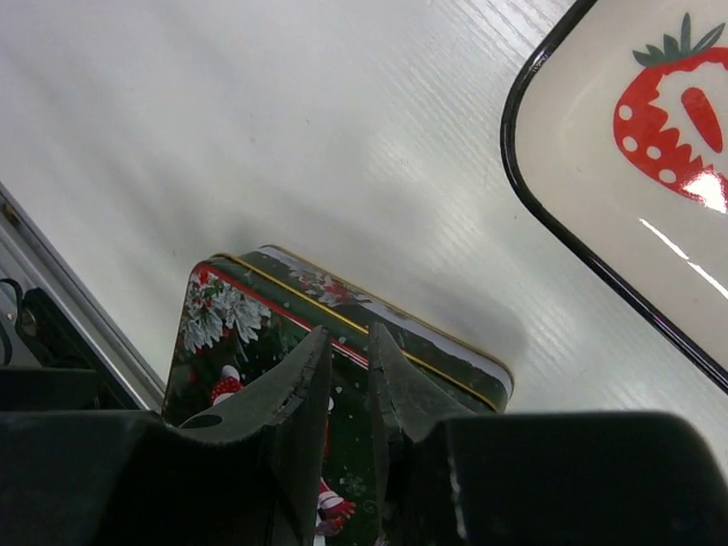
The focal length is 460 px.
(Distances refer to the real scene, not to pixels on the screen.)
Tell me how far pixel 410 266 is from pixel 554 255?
2.78 inches

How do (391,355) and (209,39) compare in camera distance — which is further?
(209,39)

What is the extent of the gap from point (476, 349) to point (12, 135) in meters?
0.40

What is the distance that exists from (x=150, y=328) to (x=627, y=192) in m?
0.34

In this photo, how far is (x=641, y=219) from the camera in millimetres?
182

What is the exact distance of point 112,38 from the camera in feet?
0.95

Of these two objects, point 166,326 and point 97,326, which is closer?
point 166,326

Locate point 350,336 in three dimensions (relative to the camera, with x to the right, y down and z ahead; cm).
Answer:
(-0.6, 2.9, 20.6)

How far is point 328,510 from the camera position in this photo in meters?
0.23

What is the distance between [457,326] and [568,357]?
0.05 metres

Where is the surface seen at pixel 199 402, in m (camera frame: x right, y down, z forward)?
(-0.091, 0.072, 0.251)

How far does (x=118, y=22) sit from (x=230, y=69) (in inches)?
3.69

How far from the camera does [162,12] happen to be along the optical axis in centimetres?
26.4

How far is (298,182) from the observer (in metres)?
0.26

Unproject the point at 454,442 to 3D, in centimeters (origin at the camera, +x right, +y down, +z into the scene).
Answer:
(0.8, 1.5, 3.9)

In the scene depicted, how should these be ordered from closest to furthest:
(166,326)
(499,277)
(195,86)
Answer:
(499,277) < (195,86) < (166,326)

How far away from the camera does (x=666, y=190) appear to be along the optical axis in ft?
0.58

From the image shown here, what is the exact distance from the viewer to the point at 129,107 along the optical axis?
0.30m

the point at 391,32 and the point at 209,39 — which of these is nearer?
the point at 391,32

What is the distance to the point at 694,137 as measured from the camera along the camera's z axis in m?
0.17

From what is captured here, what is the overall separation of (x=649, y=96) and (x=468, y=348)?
136mm

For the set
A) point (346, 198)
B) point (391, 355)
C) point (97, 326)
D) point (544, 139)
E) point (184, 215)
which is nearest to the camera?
point (391, 355)

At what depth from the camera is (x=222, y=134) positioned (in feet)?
0.89
